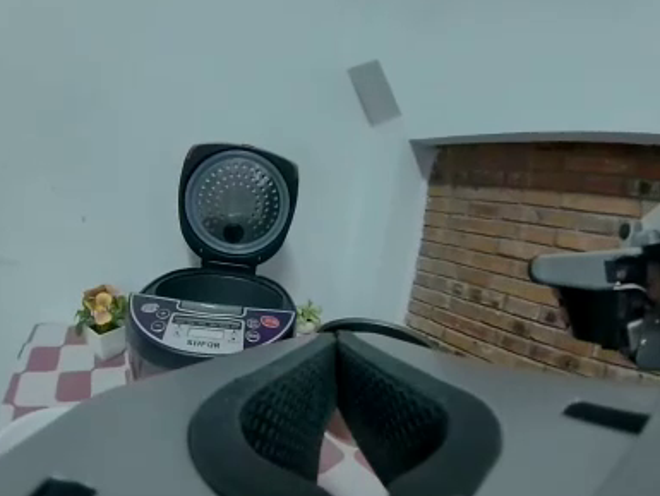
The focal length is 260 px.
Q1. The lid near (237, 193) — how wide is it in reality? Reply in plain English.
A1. Looks like 26 cm.

